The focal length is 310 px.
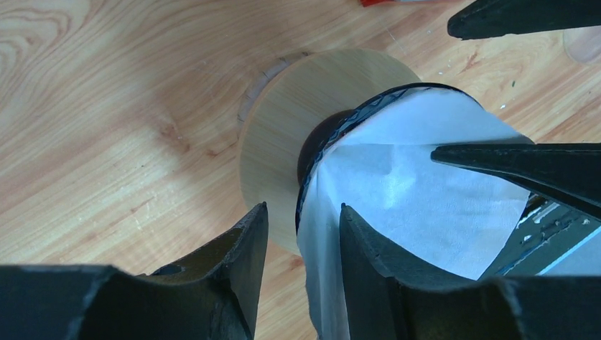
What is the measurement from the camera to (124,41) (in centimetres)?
21.0

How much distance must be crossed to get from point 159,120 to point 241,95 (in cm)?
6.4

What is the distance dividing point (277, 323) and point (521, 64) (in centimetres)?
37.9

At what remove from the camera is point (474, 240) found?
154 millimetres

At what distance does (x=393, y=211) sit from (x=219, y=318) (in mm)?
107

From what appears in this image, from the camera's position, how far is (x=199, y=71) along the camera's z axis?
0.756 feet

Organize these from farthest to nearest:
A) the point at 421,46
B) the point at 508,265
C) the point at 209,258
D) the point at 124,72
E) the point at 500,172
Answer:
the point at 508,265, the point at 421,46, the point at 124,72, the point at 500,172, the point at 209,258

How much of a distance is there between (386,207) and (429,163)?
2.8 centimetres

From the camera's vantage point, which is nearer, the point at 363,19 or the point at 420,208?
the point at 420,208

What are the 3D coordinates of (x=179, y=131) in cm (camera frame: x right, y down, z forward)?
(-9.2, -2.9, 24.0)

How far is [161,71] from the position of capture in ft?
0.73

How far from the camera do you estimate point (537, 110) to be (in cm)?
34.9

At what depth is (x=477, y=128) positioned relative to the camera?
0.12 metres

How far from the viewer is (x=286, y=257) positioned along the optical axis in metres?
0.31

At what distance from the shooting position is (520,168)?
98mm

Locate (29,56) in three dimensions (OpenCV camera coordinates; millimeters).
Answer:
(-170, -72, 198)

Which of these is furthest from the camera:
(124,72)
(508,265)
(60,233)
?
(508,265)

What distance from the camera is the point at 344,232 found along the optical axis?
127mm

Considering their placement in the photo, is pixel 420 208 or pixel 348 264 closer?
pixel 348 264

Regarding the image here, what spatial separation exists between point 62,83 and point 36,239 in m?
0.12

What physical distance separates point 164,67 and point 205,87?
30 mm

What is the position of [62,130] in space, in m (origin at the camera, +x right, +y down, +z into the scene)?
(-0.165, -0.027, 0.216)

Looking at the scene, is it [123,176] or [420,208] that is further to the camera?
[123,176]
